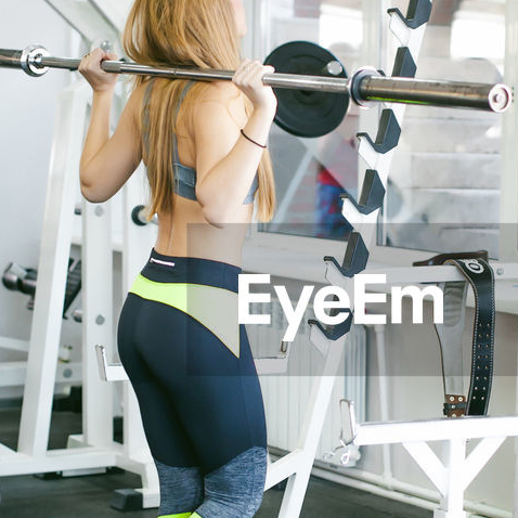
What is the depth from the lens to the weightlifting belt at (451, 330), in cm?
324.6
